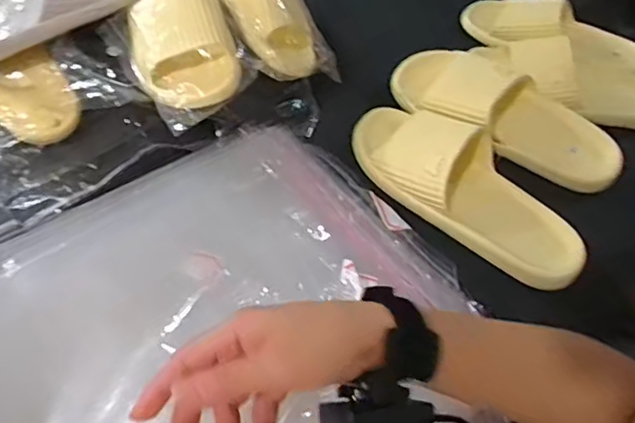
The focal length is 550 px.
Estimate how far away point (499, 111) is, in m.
0.60
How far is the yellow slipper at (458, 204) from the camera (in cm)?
56.0
